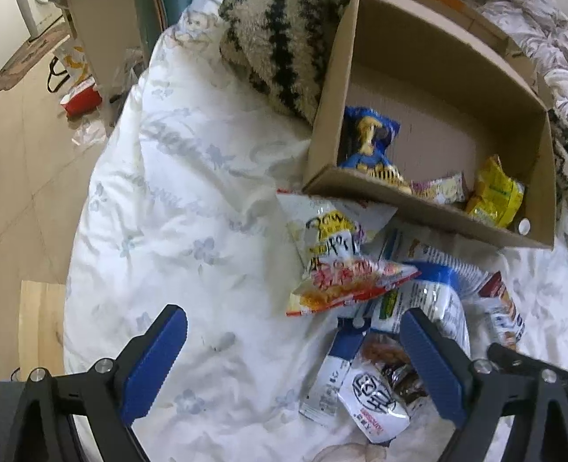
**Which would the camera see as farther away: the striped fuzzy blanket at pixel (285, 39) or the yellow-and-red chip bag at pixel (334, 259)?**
The striped fuzzy blanket, I'd say.

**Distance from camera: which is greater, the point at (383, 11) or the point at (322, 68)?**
The point at (322, 68) is the farther one.

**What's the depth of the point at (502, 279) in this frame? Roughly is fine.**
Maybe 25 centimeters.

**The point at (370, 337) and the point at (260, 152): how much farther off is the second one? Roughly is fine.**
Roughly 6 centimeters farther from the camera.

